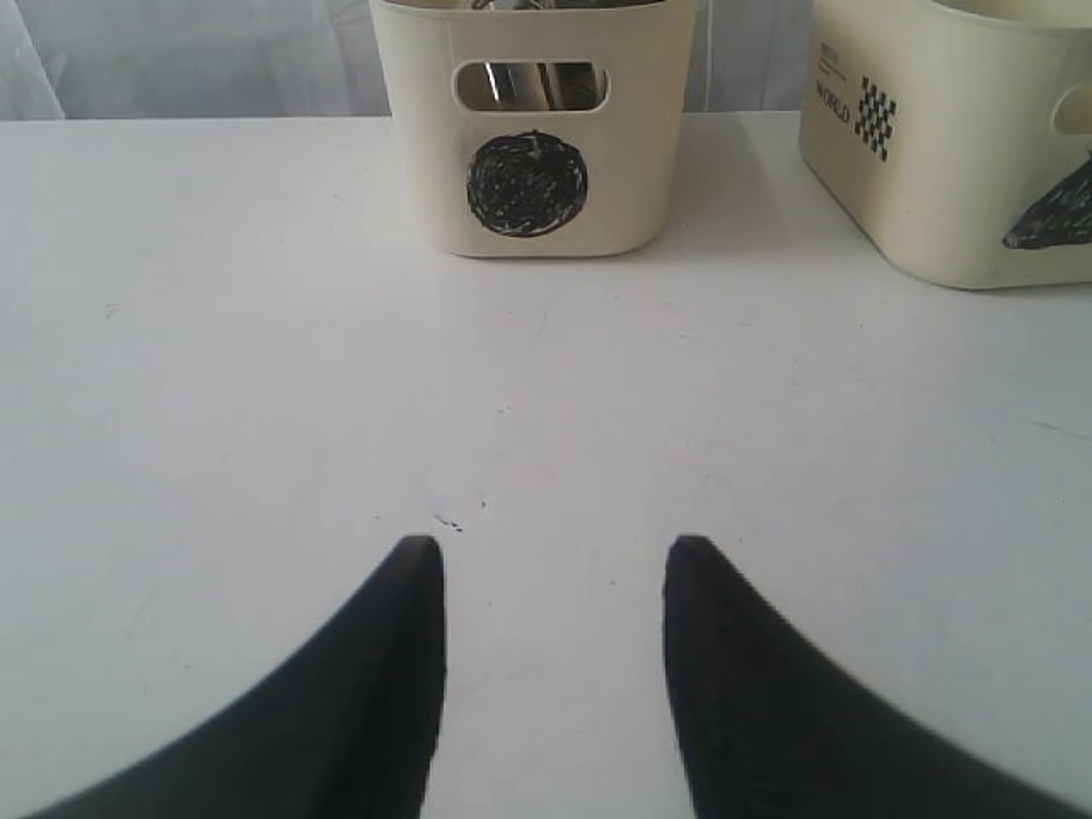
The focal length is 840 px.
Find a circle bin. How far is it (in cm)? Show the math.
Location: (531, 130)
Edges: (400, 129), (679, 129)
Span in pixels = 679 − 400 = 279 px
Physical span ≈ 15.4 cm
Distance from the camera = focal length × physical span ÷ span in pixels = 840 × 15.4 ÷ 279 = 46.4 cm
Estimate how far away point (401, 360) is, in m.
0.424
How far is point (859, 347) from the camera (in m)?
0.426
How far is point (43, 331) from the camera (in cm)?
45.1
